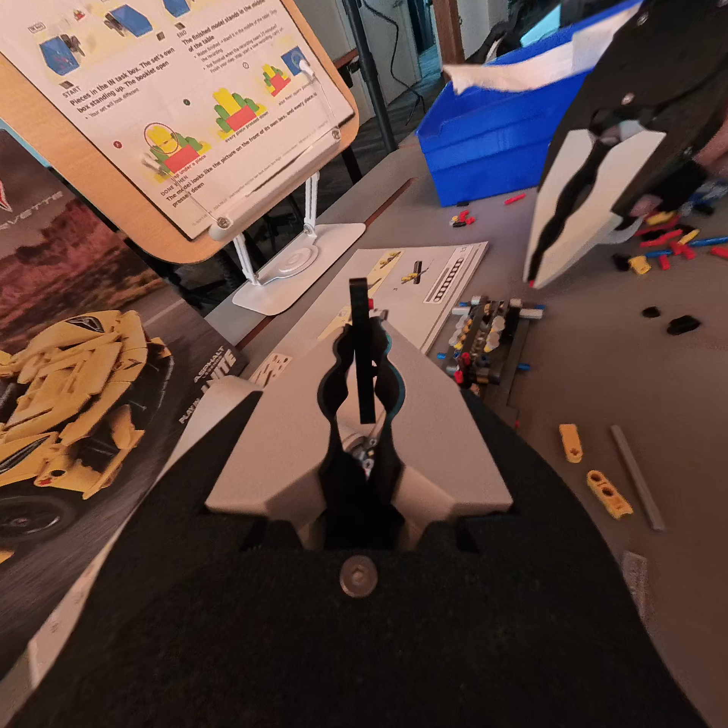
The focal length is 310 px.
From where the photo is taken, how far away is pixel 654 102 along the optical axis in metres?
0.168

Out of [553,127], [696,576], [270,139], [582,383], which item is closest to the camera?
[696,576]

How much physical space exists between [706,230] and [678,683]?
30.5cm

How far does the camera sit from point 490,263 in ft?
1.067

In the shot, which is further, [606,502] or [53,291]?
[53,291]

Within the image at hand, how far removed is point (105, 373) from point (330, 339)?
0.859ft

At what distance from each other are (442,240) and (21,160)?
38.6 cm

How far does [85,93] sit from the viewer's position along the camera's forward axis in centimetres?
28.7

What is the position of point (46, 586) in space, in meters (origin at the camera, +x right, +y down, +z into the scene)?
(-0.263, 0.184, 0.253)

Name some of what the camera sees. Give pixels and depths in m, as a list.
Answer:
- grey axle (636, 476): 0.162 m
- open instruction booklet (441, 275): 0.340 m
- blue bin (492, 149): 0.360 m
- long black beam (363, 350): 0.141 m
- grey worktop (590, 394): 0.201 m

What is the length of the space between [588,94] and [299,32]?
1.218 feet

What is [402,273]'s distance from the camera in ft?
1.228

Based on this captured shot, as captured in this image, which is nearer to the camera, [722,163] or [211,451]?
[211,451]

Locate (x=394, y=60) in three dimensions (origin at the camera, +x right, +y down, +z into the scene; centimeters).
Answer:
(43.4, -437.2, 440.0)

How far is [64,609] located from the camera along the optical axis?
25.6 cm

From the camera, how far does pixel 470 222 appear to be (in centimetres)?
38.5

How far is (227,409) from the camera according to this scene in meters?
0.293

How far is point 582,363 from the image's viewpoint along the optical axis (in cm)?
21.7
